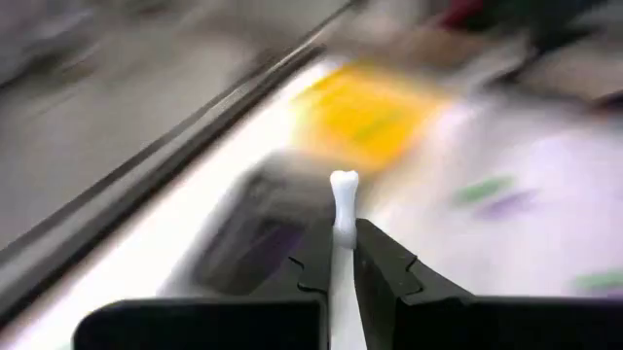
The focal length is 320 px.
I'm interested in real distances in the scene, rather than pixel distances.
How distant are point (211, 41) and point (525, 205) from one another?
286.7 centimetres

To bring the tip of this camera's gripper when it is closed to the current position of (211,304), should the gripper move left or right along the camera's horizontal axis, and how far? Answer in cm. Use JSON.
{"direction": "left", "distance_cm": 2.2}

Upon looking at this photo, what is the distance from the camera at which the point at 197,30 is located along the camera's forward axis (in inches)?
112.65

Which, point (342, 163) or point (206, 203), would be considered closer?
point (206, 203)

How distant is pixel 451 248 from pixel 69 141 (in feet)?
6.920

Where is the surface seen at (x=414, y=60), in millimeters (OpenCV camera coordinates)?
(187, -220, 589)

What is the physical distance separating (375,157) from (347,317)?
8.06 inches

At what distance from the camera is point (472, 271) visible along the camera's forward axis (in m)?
0.289

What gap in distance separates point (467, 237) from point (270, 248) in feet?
0.646

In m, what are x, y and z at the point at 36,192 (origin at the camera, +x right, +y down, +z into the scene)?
(-1.321, 0.072, 1.483)

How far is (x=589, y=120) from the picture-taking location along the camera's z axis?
46.1 centimetres

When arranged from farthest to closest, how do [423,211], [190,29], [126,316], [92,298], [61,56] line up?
1. [190,29]
2. [61,56]
3. [423,211]
4. [92,298]
5. [126,316]

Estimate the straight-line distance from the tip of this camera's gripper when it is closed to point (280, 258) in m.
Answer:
0.197

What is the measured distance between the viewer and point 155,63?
7.902 feet

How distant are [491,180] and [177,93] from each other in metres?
2.144

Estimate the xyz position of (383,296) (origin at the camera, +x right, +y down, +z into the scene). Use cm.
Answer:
(1.5, 2.5, 6.7)

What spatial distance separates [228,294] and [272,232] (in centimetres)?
7.1

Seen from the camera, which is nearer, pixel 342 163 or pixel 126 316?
pixel 126 316

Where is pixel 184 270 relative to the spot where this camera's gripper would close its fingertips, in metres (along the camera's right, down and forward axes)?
(-0.129, 0.066, 0.178)

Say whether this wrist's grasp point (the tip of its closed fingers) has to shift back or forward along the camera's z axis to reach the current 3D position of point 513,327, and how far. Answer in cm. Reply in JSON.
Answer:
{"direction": "back", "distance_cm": 7.4}

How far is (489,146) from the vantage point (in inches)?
16.47

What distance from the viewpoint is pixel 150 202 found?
34.3 cm

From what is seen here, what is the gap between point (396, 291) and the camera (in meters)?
0.061

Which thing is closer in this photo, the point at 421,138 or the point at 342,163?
the point at 342,163

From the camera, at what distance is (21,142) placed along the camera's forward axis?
174.5 centimetres

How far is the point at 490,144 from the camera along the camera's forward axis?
420 millimetres

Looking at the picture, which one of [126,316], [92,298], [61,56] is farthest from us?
[61,56]
